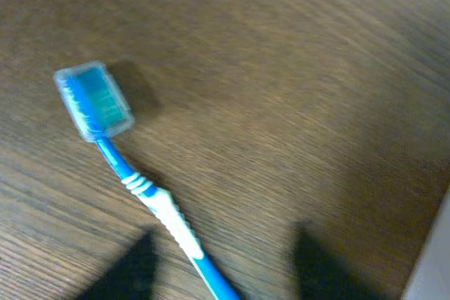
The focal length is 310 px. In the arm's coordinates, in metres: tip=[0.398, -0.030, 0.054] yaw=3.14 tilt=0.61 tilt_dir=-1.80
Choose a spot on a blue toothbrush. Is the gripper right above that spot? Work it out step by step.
Blue toothbrush: at (97, 105)
Where the gripper would land: (207, 212)
Gap right in the image ≈ -0.053 m
Gap up in the image ≈ 0.052 m
Image right, in the arm's axes = (cos(yaw), sin(yaw)) = (cos(3.14), sin(3.14)) = (-1.000, 0.002)
Image up, in the arm's axes = (-sin(yaw), cos(yaw)) = (-0.002, -1.000)
Move = gap right × image right + gap up × image up = -0.053 × (-1.000, 0.002) + 0.052 × (-0.002, -1.000) = (0.053, -0.052) m
Target = tip + move = (0.398, -0.030) + (0.053, -0.052) = (0.451, -0.082) m
Length of the move = √(0.053² + (-0.052)²) = 0.074 m
Lined up (within 0.02 m)? 0.074 ≥ 0.02, so no
